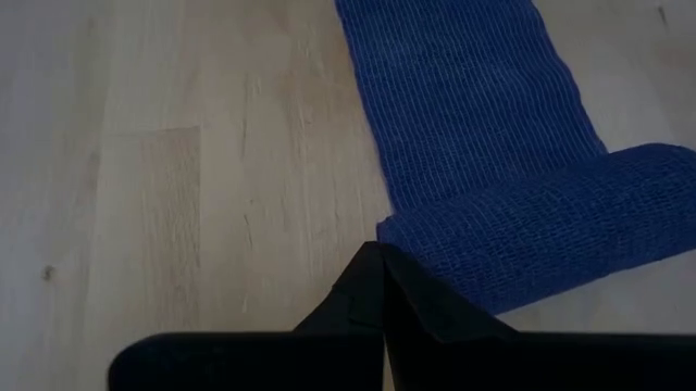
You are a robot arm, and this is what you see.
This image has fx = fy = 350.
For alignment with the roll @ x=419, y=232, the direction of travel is right.
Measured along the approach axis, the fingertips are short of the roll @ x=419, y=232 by 10 millimetres.
